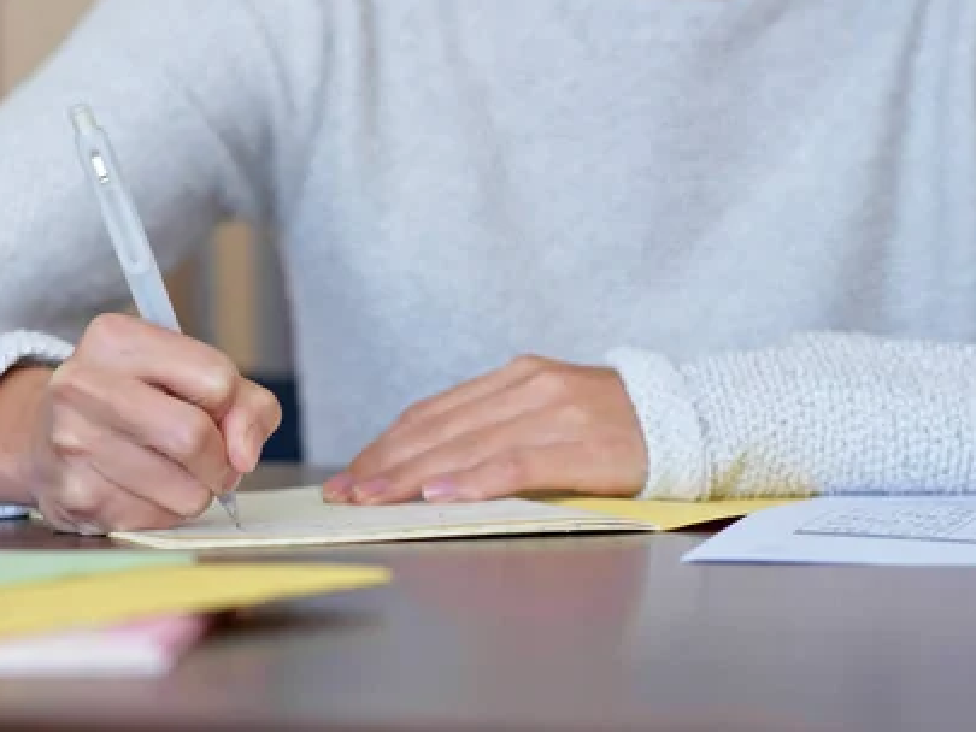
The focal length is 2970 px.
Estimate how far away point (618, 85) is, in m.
1.350
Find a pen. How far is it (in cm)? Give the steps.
Position in the image: (126, 234)
Edge pixels: (78, 109), (237, 523)
Apparent size = √((237 - 78)² + (523 - 109)²) = 443 px
Real size ≈ 14.0 cm
Depth = focal length · real size / apparent size = 2970 · 14.0 / 443 = 93.9 cm
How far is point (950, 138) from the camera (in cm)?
136.9
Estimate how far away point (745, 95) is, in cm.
136.0
